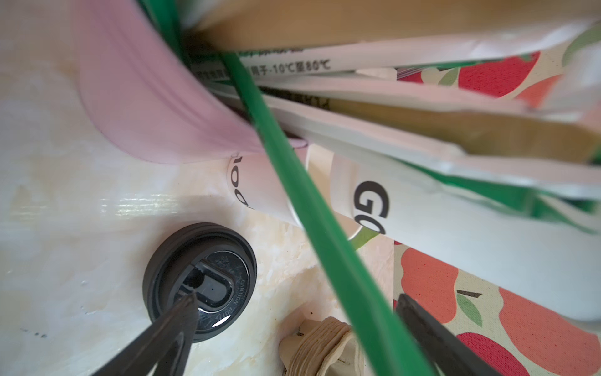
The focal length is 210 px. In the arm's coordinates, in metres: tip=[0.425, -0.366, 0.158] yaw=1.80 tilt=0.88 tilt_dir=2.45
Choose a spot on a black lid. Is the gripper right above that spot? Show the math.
Black lid: pixel (203, 261)
Spot straight below the gripper: (205, 256)
Gap right in the image ≈ -0.001 m
Gap up in the image ≈ -0.004 m
Image right, in the arm's axes = (cos(yaw), sin(yaw)) = (cos(1.80), sin(1.80)) = (-0.227, 0.974)
Image up, in the arm's axes = (-sin(yaw), cos(yaw)) = (-0.974, -0.227)
Move = gap right × image right + gap up × image up = -0.001 × (-0.227, 0.974) + (-0.004) × (-0.974, -0.227) = (0.004, 0.000) m
Goal = tip + move = (0.425, -0.366) + (0.004, 0.000) = (0.429, -0.366) m
Distance to move = √(0.004² + 0.000²) = 0.004 m
Lined up (within 0.02 m)? 0.004 < 0.02, so yes
